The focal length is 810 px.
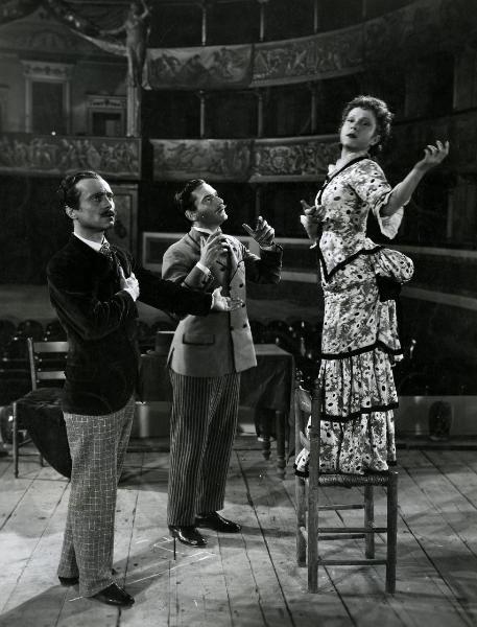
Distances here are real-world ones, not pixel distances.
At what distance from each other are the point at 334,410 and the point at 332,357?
0.21 meters

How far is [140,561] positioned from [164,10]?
1315 centimetres

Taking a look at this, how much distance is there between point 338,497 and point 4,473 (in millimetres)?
2071

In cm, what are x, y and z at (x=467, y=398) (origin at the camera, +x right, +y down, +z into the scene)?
(169, 63, 602)

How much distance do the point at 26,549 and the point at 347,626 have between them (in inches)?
62.1

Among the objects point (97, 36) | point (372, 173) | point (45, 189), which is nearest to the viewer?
point (372, 173)

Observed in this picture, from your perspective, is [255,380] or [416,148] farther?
[416,148]

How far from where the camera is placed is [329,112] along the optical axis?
1385cm

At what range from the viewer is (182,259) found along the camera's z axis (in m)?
3.75

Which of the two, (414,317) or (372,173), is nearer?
(372,173)

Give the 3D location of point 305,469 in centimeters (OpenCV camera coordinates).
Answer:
(28, 65, 338)

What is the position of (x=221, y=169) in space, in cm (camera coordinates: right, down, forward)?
(-27, -235, 1334)

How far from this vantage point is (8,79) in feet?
49.2

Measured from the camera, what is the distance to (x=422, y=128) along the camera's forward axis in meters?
10.2

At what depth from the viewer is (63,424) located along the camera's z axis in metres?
4.49

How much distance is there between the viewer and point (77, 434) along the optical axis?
303cm

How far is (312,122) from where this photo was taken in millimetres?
13500

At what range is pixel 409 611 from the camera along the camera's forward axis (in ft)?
10.3

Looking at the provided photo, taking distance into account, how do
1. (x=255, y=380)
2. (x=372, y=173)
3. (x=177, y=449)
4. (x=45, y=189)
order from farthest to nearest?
(x=45, y=189)
(x=255, y=380)
(x=177, y=449)
(x=372, y=173)

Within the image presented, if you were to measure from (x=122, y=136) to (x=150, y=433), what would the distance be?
842 cm

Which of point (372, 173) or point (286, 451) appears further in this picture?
point (286, 451)

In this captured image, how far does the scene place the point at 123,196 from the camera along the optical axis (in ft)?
46.3

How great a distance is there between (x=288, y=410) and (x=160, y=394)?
0.81 meters
